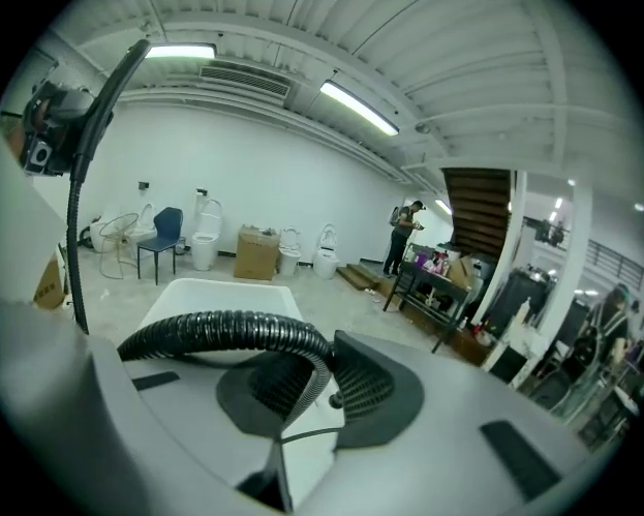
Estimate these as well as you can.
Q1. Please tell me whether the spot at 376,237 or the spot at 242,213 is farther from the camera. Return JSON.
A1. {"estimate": "spot at 376,237"}

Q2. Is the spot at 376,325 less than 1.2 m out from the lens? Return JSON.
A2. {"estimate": false}

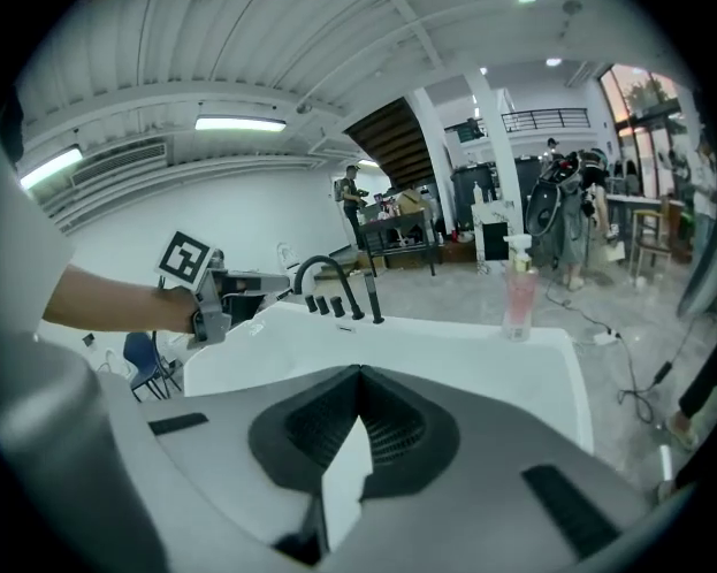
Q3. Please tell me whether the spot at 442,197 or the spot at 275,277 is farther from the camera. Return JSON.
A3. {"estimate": "spot at 442,197"}

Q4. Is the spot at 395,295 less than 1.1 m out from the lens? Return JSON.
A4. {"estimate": false}

